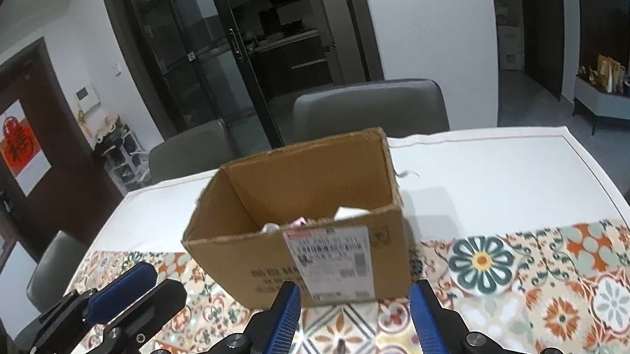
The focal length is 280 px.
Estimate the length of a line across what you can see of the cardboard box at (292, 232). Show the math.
Real span ≈ 20.0 cm
Endpoints: (281, 148), (303, 305)
Apparent span = √((303 - 281)² + (305 - 148)²) = 159 px
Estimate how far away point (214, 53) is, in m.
1.271
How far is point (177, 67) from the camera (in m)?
1.316
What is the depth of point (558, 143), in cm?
45.5
